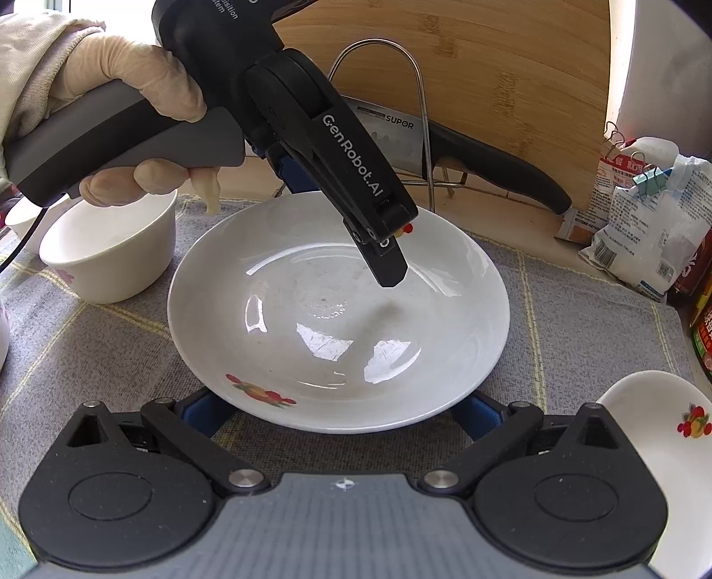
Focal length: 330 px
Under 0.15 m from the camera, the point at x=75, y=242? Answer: no
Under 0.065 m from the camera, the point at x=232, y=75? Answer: no
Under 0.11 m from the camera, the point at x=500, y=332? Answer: no
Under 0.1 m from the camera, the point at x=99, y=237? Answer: no
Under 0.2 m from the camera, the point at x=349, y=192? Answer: yes
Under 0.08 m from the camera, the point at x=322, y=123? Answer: no
